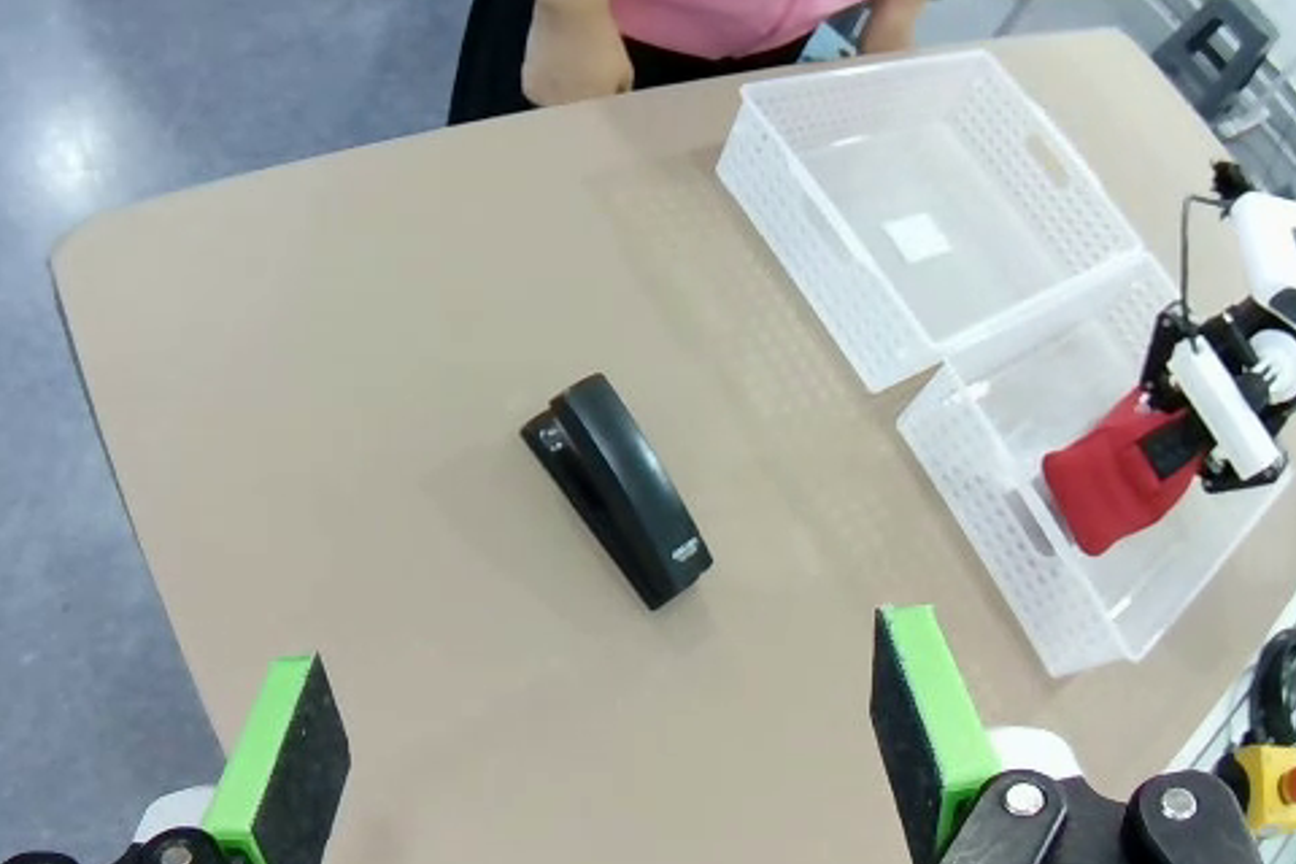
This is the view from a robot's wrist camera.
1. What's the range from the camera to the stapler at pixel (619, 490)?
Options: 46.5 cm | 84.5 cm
46.5 cm
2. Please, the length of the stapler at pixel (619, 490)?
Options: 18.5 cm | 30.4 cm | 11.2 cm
11.2 cm
